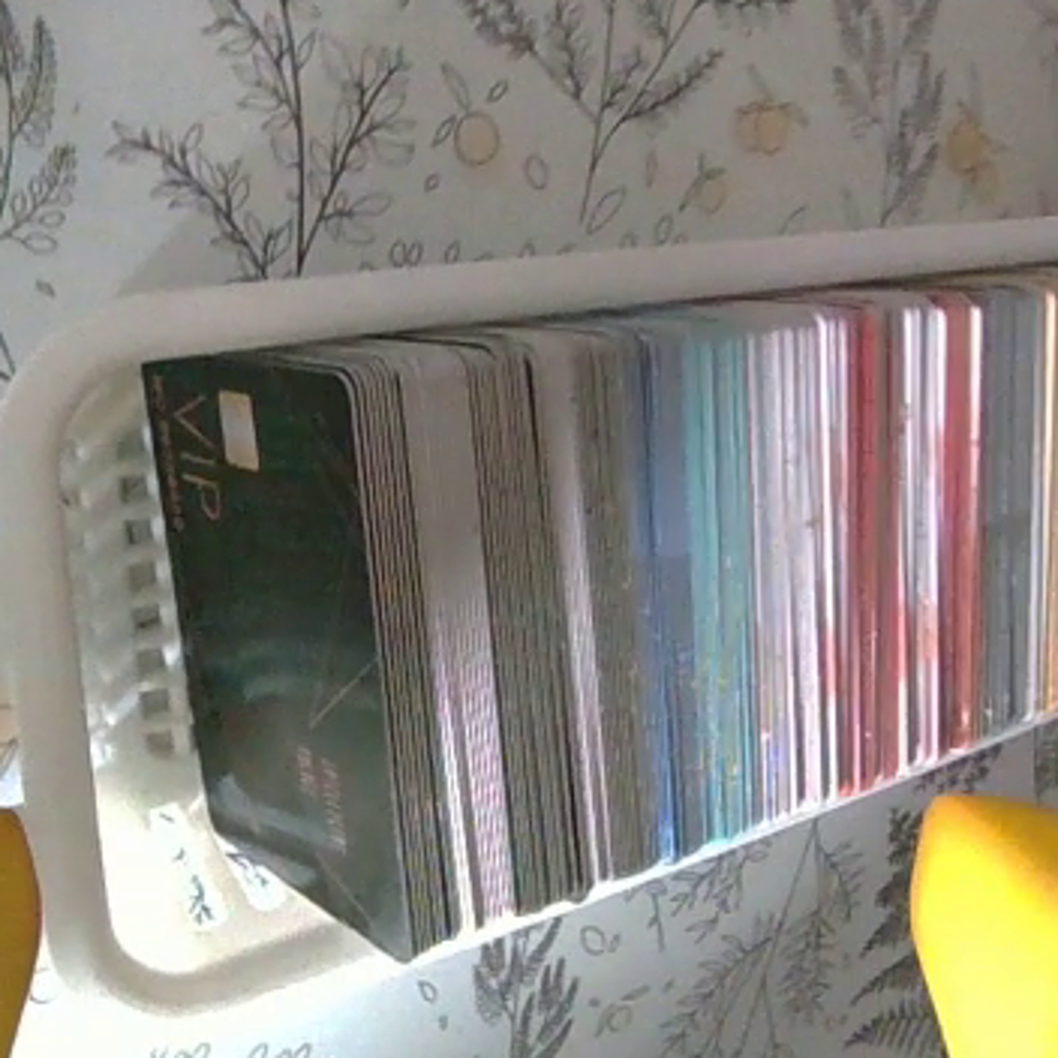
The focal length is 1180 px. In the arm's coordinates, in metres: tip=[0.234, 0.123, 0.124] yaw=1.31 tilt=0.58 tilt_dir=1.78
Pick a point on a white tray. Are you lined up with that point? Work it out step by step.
White tray: pixel (64, 590)
Going straight down, the gripper lands at: (117, 529)
Offset right in the image ≈ -0.016 m
Offset up in the image ≈ 0.004 m
Image right, in the arm's axes = (cos(yaw), sin(yaw)) = (cos(1.31), sin(1.31)) = (0.258, 0.966)
Image up, in the arm's axes = (-sin(yaw), cos(yaw)) = (-0.966, 0.258)
Move = offset right × image right + offset up × image up = -0.016 × (0.258, 0.966) + 0.004 × (-0.966, 0.258) = (-0.008, -0.014) m
Goal = tip + move = (0.234, 0.123) + (-0.008, -0.014) = (0.226, 0.109) m
Distance to move = √((-0.008)² + (-0.014)²) = 0.016 m
Lined up (within 0.02 m)? 0.016 < 0.02, so yes
